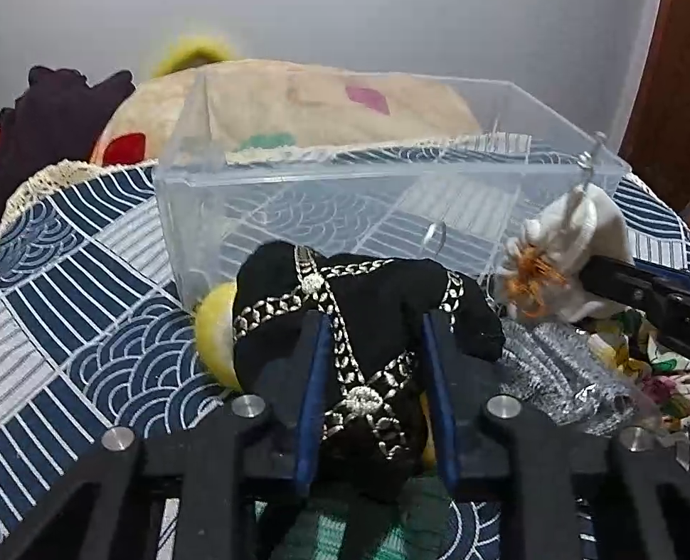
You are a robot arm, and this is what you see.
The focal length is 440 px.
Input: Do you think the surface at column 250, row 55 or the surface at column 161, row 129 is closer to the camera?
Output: surface at column 161, row 129
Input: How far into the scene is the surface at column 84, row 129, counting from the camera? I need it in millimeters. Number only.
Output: 586
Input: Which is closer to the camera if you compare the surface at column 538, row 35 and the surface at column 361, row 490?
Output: surface at column 361, row 490
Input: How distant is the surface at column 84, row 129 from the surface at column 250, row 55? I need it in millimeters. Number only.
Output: 959
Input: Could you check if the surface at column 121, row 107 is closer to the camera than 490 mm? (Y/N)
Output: N
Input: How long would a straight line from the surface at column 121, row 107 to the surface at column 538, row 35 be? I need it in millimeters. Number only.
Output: 1724
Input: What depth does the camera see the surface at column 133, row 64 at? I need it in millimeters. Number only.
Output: 1262
